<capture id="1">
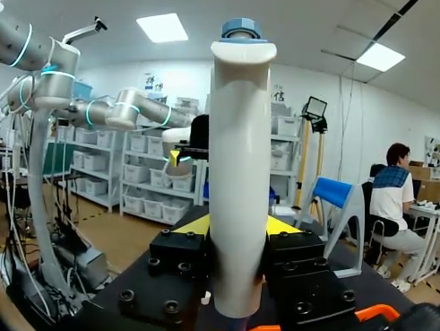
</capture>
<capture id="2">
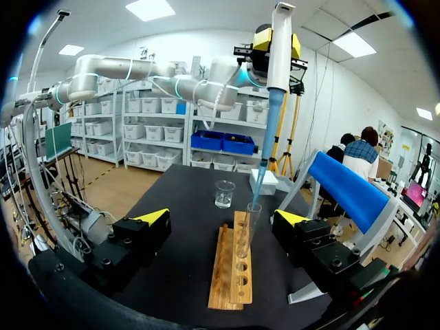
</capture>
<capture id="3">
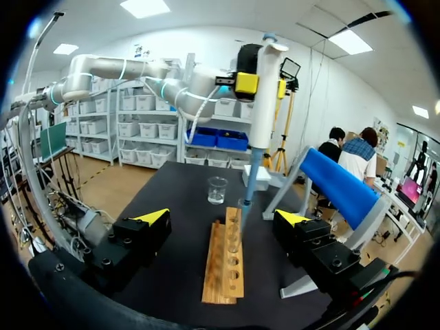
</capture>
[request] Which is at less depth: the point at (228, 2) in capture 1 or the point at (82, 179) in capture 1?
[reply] the point at (228, 2) in capture 1
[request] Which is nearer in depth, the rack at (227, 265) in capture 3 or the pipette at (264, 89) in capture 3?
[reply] the pipette
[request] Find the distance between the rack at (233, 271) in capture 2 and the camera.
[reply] 0.20 m
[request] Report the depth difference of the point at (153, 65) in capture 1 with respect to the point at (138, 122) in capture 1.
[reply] 0.50 m
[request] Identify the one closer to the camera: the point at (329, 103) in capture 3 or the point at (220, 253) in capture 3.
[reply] the point at (220, 253) in capture 3
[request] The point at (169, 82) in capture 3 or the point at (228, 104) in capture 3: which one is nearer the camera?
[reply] the point at (169, 82) in capture 3
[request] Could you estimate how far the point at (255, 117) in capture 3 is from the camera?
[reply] 0.16 m
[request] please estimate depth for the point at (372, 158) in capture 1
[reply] 2.44 m
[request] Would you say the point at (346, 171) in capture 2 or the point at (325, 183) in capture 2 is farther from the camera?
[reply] the point at (325, 183) in capture 2
